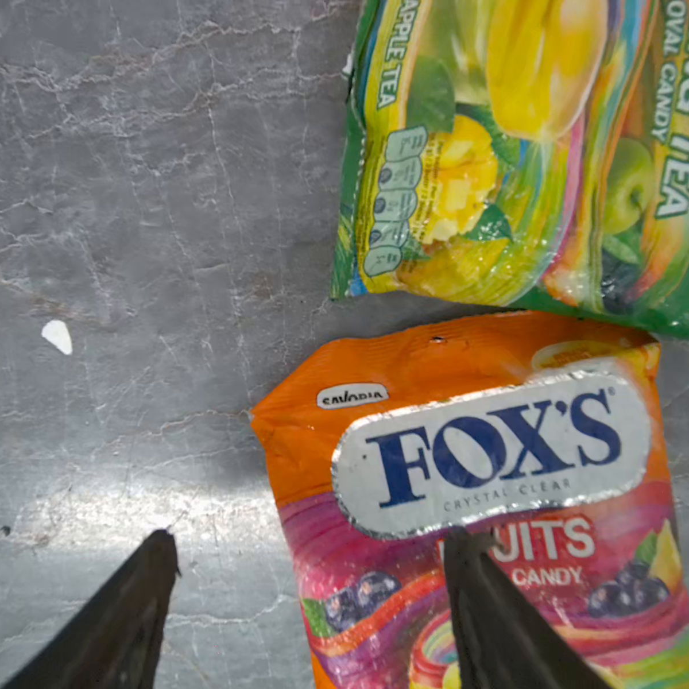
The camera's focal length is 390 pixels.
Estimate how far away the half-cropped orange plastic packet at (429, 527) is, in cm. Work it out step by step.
Physical span: about 11.6 cm
Endpoints: (291, 549), (670, 490)
Span in the image = sqrt((670 - 291)^2 + (549 - 490)^2) = 384 px
Depth = focal length * physical span / span in the image = 390 * 11.6 / 384 = 11.8 cm
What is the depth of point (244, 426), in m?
0.140
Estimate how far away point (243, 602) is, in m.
0.144
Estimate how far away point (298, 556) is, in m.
0.122
